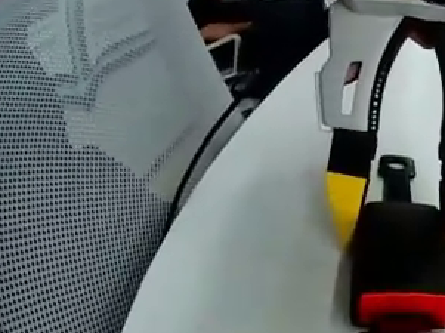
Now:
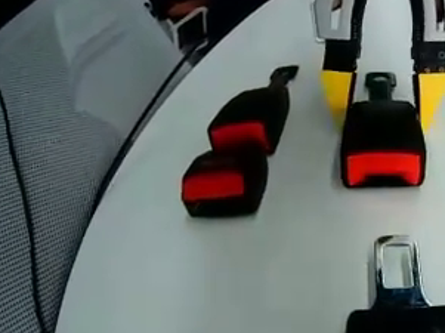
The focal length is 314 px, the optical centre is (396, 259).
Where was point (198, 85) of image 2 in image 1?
[265, 147]
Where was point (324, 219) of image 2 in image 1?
out of view
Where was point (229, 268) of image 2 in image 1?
out of view
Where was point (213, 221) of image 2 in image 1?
out of view
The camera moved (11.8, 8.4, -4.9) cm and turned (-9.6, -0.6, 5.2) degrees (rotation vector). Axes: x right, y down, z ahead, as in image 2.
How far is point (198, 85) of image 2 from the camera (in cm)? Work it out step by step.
Match in image 1: (265, 147)
Lens distortion: too large to triangulate
Depth by eye: about 29.1 cm
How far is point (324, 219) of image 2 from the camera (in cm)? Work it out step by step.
Match in image 1: out of view, so can't triangulate
Depth by eye: about 18.0 cm
